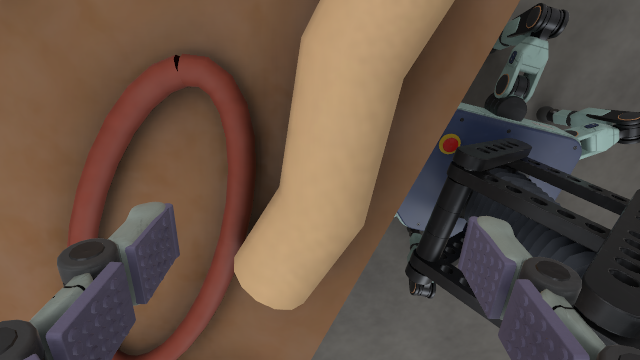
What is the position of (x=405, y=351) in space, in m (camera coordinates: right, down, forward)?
(0.348, 0.699, 1.508)

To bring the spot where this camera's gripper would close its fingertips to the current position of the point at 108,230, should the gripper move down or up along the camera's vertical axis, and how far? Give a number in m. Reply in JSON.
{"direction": "down", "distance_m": 0.024}

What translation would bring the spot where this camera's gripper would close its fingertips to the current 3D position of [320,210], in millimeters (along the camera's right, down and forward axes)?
(0, -1, 97)

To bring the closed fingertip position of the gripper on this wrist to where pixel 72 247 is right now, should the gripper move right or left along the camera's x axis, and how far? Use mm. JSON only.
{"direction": "left", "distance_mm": 70}

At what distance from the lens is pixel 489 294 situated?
0.12m

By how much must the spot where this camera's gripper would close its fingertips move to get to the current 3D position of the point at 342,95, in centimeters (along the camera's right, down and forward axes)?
(1.2, -6.7, 6.6)

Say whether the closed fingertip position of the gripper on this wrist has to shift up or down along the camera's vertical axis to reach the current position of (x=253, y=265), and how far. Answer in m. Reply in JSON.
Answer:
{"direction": "down", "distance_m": 0.041}

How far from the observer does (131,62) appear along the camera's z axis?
0.871 feet

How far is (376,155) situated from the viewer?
23.2cm

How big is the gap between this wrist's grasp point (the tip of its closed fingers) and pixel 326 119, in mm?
92

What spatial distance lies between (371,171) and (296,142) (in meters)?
0.05

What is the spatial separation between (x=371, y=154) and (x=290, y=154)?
0.05m

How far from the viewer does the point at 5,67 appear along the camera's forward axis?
0.27 metres

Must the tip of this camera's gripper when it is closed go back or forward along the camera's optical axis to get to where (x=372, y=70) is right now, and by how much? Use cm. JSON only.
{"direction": "forward", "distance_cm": 6.1}

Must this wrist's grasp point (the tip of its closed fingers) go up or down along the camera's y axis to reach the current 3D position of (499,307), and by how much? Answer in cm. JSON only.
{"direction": "down", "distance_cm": 1.9}

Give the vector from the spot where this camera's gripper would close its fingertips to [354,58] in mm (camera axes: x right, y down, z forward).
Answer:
(18, -85, 58)

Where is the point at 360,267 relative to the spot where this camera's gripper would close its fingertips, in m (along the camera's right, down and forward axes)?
(0.037, 0.060, 0.202)

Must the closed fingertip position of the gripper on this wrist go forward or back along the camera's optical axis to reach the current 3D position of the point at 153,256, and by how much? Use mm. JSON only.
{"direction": "back", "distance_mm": 20}

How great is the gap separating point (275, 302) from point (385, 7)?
20.7 cm

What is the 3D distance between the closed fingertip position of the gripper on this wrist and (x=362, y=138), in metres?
0.09
